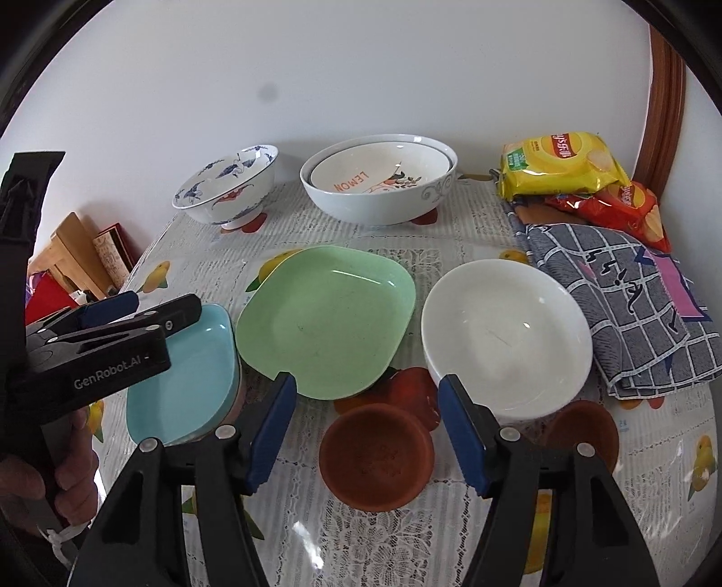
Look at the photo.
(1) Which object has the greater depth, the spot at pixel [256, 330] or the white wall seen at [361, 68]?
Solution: white wall seen at [361, 68]
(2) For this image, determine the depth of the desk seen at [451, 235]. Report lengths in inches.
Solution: 12
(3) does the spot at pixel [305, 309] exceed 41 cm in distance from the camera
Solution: no
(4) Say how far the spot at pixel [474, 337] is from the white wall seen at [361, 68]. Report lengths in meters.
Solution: 0.40
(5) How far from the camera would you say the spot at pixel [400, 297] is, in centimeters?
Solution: 26
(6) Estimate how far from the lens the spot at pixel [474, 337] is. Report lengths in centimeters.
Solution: 20
